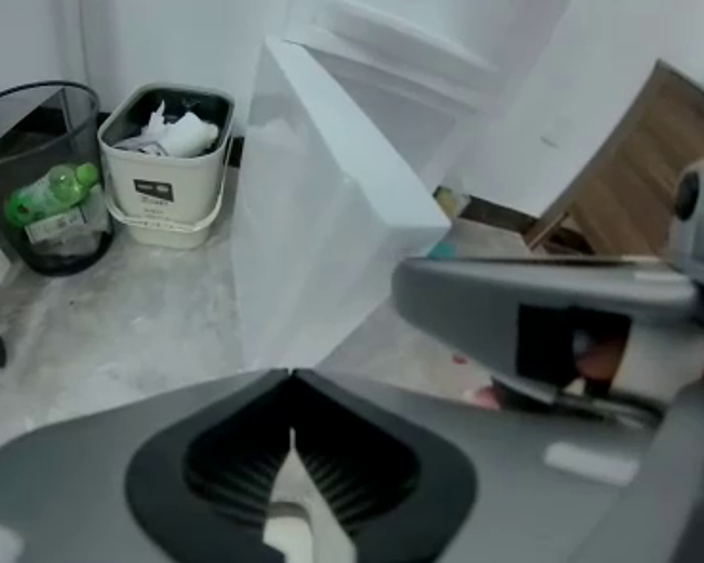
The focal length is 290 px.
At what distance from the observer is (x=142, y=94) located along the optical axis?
1.181ft

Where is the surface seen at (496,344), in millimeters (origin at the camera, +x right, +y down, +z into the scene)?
(45, 20, 90)

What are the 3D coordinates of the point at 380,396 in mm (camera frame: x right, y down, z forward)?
(10, 36, 93)

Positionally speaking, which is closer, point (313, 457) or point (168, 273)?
point (313, 457)

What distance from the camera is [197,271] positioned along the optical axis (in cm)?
45.4

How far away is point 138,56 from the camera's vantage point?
1.136 ft

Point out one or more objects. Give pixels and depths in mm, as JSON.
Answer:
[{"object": "door", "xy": [334, 168], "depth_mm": 126}]

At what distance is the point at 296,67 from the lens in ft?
0.608

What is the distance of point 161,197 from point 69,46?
416 mm

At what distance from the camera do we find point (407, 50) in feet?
0.779

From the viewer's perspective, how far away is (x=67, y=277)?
0.339 metres

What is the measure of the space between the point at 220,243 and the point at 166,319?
0.179 m

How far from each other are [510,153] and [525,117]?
10.8 cm

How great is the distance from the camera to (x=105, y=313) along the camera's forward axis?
350mm

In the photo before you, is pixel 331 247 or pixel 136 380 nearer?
pixel 331 247

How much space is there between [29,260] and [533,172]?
1.223 m

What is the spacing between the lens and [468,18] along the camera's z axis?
244mm
